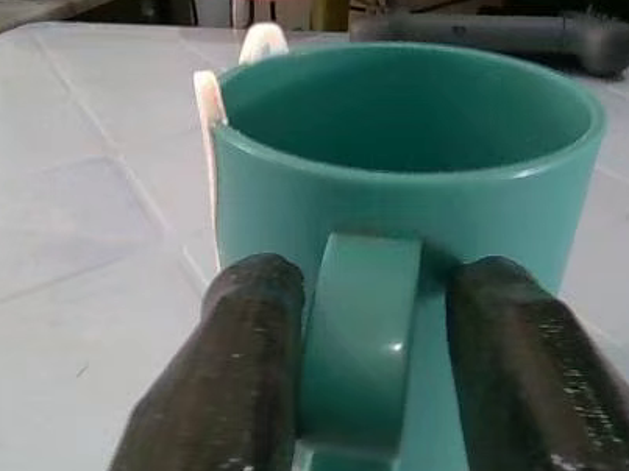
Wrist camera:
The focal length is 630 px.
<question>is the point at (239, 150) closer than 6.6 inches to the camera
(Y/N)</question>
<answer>Y</answer>
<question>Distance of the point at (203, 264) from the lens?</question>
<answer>9.8 inches</answer>
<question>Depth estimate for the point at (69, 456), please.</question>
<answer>6.6 inches</answer>
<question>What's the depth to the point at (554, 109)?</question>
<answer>6.0 inches</answer>
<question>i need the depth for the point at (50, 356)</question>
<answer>8.0 inches</answer>
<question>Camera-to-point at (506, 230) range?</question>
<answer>4.3 inches</answer>
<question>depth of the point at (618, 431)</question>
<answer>2.3 inches</answer>
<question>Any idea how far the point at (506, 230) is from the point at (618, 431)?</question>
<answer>2.1 inches</answer>
